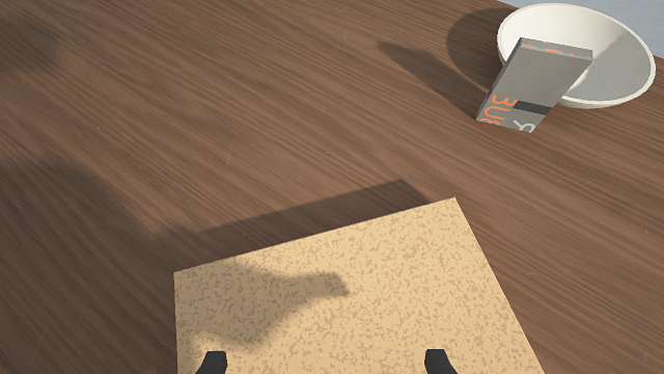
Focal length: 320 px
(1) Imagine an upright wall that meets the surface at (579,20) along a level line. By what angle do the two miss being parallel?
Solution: 32 deg
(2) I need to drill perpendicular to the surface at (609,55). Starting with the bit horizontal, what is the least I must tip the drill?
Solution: 48 deg
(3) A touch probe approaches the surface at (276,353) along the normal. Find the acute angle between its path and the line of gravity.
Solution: 0 deg
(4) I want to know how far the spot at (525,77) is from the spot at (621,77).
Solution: 0.112 meters
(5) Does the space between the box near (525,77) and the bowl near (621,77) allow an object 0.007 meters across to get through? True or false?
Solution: False
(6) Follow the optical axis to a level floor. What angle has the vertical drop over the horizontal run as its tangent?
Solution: 62 deg
